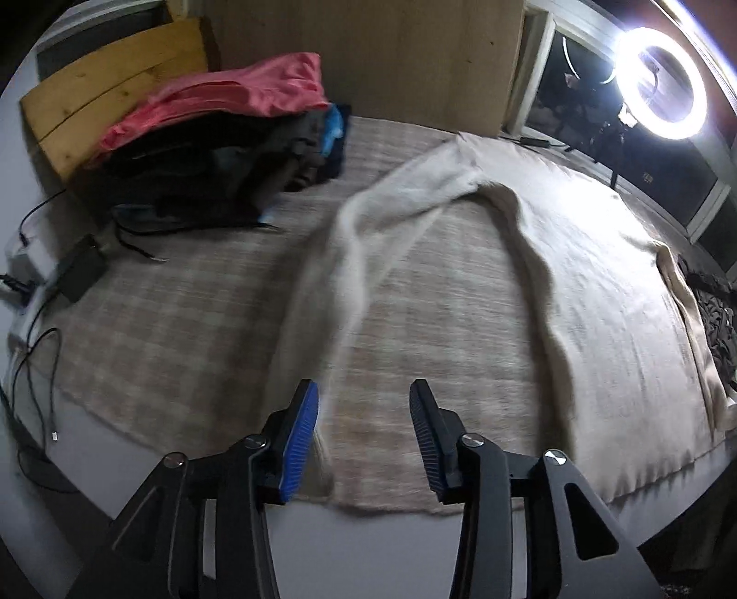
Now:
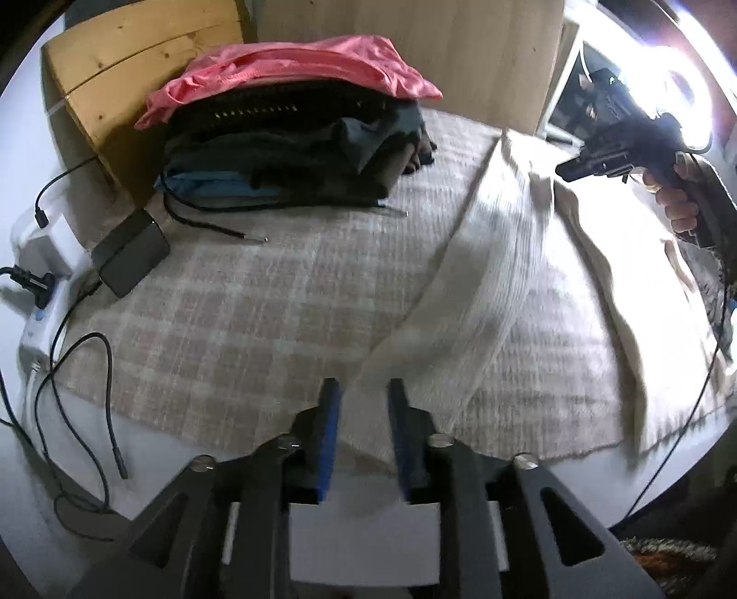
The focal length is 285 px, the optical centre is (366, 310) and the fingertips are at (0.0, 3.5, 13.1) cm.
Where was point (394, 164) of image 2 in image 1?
[269, 184]
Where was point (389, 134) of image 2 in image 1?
[257, 156]
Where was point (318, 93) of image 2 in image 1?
[205, 127]
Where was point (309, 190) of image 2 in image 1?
[200, 215]
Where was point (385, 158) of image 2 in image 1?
[265, 178]
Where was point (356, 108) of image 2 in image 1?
[236, 136]
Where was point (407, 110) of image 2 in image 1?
[287, 128]
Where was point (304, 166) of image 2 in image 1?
[190, 195]
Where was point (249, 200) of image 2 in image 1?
[165, 225]
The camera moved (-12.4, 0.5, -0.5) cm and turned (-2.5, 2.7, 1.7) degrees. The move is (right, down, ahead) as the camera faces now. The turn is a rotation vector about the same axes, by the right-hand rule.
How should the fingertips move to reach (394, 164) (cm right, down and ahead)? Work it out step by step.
Match in image 1: (269, 184)
Lens distortion: too large to triangulate
Estimated depth: about 21.9 cm
Right of the camera: about 2.4 cm
Down from the camera: about -12.4 cm
Offset = (right, down, depth) - fingertips = (2.4, -12.4, 21.9) - (0.0, 3.5, 13.1) = (2.4, -15.9, 8.8) cm
Is that point where the fingertips would close? no
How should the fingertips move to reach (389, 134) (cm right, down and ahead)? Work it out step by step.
Match in image 1: (257, 156)
Lens distortion: too large to triangulate
Estimated depth: about 20.1 cm
Right of the camera: about 1.9 cm
Down from the camera: about -14.5 cm
Offset = (right, down, depth) - fingertips = (1.9, -14.5, 20.1) - (0.0, 3.5, 13.1) = (1.9, -18.0, 7.0) cm
Is that point where the fingertips would close? no
